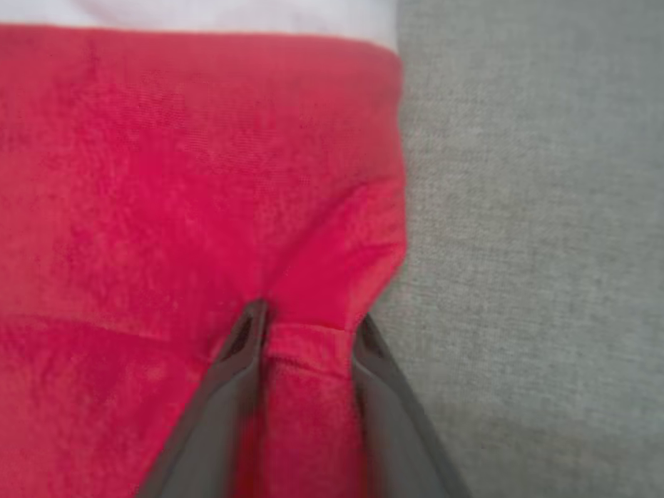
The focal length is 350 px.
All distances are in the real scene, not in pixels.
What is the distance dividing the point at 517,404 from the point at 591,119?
0.07 meters

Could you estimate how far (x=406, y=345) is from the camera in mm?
93

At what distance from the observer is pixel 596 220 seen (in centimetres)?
9.3

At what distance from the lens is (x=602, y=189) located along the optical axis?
0.308ft

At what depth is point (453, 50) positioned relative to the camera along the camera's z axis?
0.347 feet

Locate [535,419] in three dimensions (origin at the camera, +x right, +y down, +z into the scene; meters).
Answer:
(0.050, 0.042, 0.087)

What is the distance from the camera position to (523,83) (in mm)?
101

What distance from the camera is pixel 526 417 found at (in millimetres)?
87

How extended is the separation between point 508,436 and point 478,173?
0.07 meters

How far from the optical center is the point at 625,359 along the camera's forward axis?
87 millimetres

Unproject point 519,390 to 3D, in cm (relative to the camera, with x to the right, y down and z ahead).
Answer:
(4.6, 3.5, 8.9)

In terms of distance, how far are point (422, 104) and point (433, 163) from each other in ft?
0.06

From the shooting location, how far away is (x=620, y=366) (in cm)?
8.7

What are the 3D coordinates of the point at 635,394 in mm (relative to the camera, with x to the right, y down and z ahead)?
(72, 35, 85)

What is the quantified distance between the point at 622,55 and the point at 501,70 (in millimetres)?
31

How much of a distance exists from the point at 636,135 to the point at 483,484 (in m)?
0.10

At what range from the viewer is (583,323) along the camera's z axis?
0.292 ft
